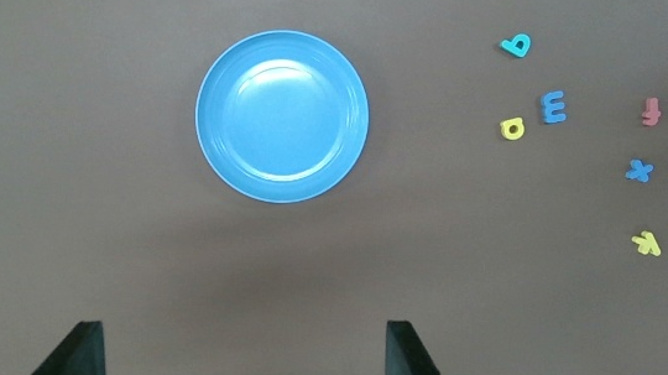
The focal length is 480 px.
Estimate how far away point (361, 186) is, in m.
0.581
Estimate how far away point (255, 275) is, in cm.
59.2
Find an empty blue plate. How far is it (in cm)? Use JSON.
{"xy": [283, 115], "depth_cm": 56.6}
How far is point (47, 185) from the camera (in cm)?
57.9
